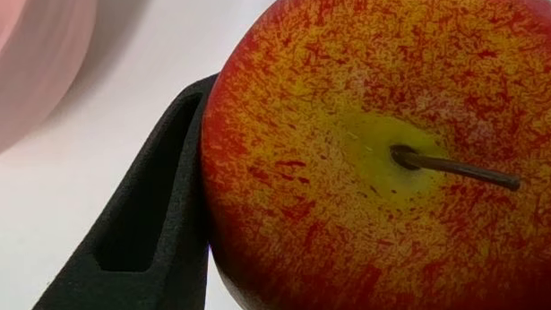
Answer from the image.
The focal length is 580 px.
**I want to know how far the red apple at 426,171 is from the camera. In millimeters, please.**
Its depth is about 87 millimeters.

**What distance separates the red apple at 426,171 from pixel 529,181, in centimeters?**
Just about 1.6 centimeters.

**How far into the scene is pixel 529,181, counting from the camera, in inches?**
3.3 inches or so.

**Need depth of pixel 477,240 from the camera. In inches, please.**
Maybe 3.3 inches.

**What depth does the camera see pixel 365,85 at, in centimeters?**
Approximately 9.1 centimeters.

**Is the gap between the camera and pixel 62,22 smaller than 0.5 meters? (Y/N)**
Y

